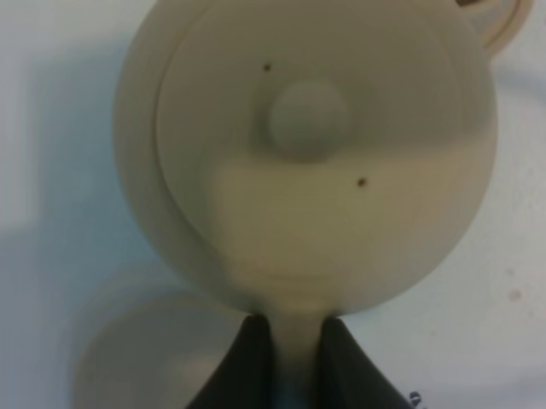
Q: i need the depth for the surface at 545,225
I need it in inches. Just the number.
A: 6.9
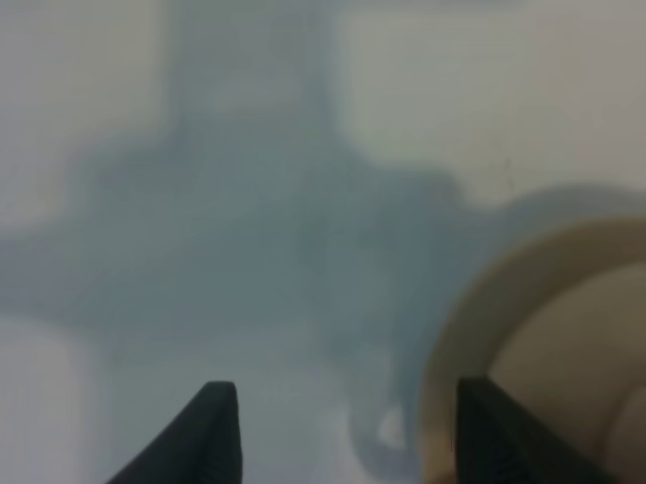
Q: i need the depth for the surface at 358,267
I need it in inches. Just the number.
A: 6.4
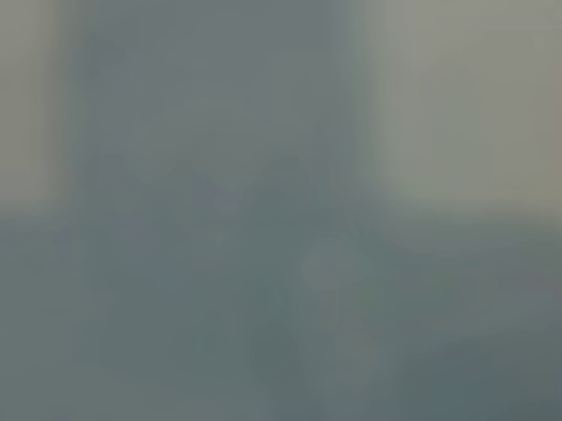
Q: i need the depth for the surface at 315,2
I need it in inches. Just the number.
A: 7.6
